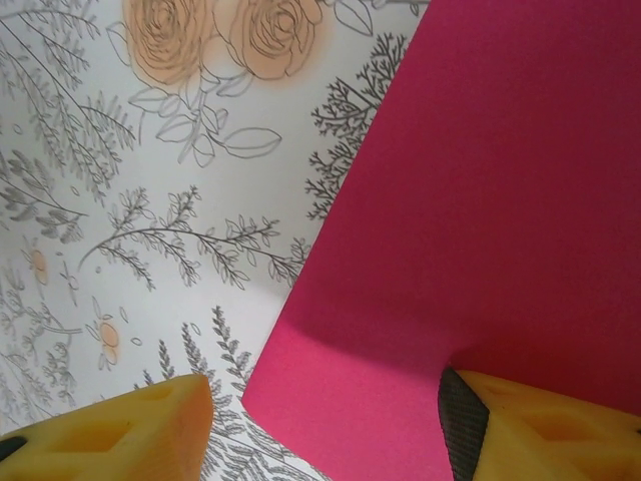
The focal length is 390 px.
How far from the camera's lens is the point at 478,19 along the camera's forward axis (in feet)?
0.25

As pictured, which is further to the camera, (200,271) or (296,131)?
(200,271)

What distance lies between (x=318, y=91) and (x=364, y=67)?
0.042 feet

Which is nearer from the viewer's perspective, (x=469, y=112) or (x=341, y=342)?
(x=469, y=112)

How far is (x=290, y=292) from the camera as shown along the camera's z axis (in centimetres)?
11.4

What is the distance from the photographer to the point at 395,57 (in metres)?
0.09

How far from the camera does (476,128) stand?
7.9 centimetres

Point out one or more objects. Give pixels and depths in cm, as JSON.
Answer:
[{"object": "paper", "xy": [481, 191], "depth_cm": 8.1}]

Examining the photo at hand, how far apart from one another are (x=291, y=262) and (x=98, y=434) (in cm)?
6.0

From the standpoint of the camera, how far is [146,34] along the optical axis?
0.402 ft

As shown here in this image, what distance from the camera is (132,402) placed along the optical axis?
0.07 m

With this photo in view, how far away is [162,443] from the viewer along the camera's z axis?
2.56 inches

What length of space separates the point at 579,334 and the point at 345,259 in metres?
0.05

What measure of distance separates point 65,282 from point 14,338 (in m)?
0.08

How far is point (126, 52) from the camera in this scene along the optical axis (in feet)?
0.42

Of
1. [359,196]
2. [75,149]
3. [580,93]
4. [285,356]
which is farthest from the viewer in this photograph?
[75,149]

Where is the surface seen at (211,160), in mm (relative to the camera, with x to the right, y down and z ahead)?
(-34, -24, 120)

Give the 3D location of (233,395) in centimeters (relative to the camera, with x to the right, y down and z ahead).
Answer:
(-3.1, 5.4, 13.7)
